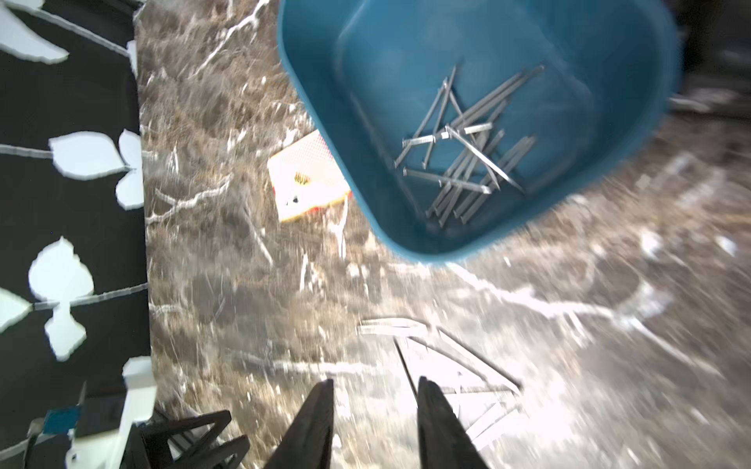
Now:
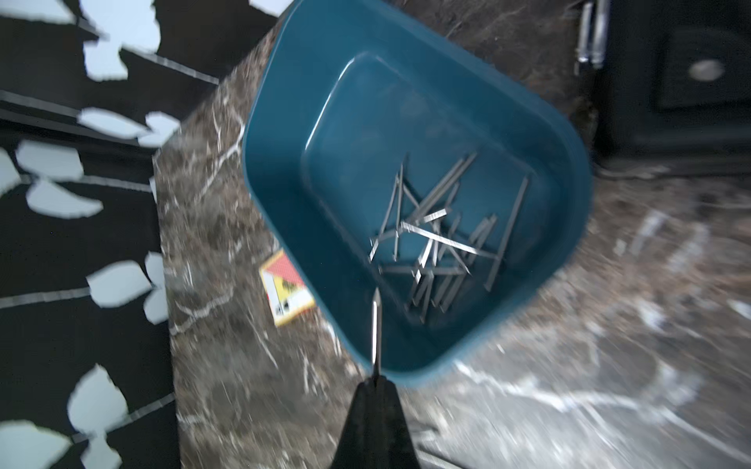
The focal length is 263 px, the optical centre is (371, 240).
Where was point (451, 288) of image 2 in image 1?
[474, 203]
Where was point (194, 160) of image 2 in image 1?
[193, 25]
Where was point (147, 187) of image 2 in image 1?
[123, 50]
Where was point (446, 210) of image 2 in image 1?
[488, 125]
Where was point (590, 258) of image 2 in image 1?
[613, 189]
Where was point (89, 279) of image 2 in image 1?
[52, 142]
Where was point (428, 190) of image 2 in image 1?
[474, 100]
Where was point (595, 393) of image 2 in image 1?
[580, 304]
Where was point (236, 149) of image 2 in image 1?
[252, 20]
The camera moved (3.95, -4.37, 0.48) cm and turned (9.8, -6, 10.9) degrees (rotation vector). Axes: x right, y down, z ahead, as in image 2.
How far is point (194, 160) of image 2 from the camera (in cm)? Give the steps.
Match in image 1: (193, 25)
Lens distortion: small, but non-square pixels can throw off triangulation
Depth by eye ≈ 44.8 cm
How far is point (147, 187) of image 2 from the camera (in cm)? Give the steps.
Match in image 1: (123, 50)
Lens distortion: small, but non-square pixels can throw off triangulation
Depth by eye ≈ 58.9 cm
